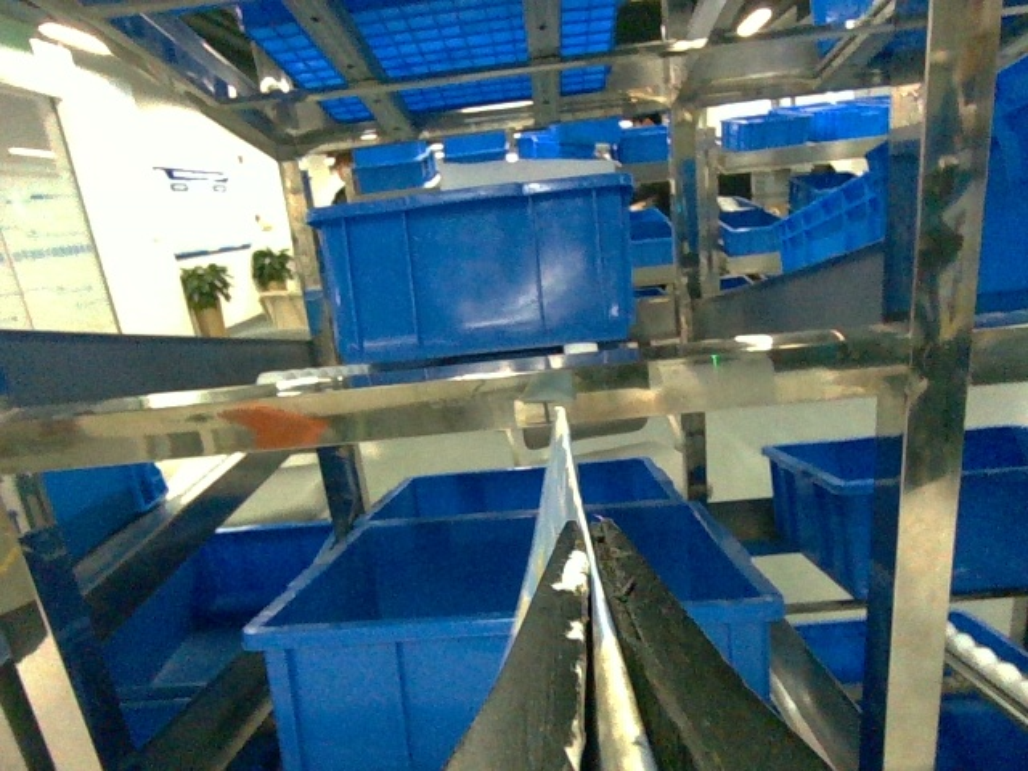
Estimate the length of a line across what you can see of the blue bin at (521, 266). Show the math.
Actual size ≈ 32.3 cm
Edges: (328, 286), (629, 255)
Size in the image = sqrt((629 - 328)^2 + (286 - 255)^2) = 303 px
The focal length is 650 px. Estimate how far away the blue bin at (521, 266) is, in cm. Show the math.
Depth = focal length * actual size / size in the image = 650 * 32.3 / 303 = 69.3 cm
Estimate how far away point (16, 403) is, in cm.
50.0
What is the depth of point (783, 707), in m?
0.734
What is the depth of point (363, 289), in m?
0.697
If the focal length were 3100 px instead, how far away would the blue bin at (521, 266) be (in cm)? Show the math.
Depth = focal length * actual size / size in the image = 3100 * 32.3 / 303 = 330.5 cm
